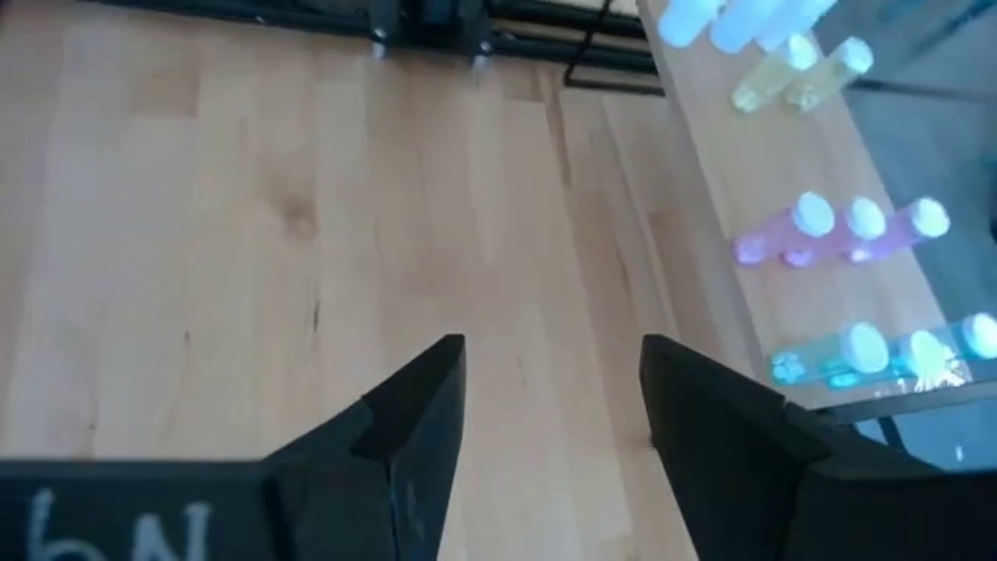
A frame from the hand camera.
In the photo, the pink bottle at <801, 225> is found to the right of the gripper.
In the photo, the white bottle at <728, 31> is found to the right of the gripper.
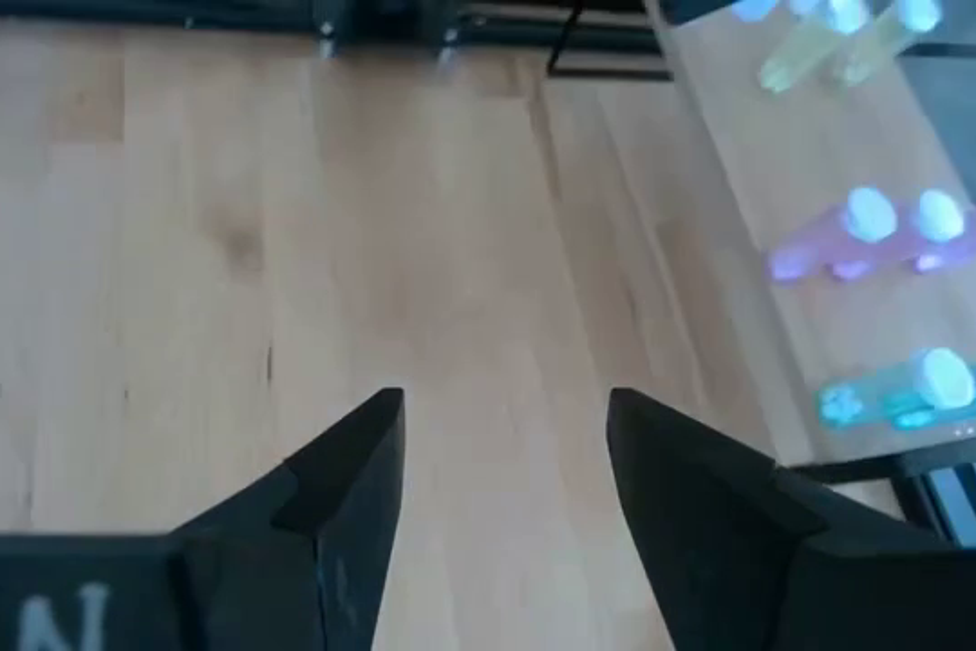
In the photo, the pale yellow bottle at <866, 53> is found to the right of the gripper.
In the photo, the pink bottle at <854, 225> is found to the right of the gripper.
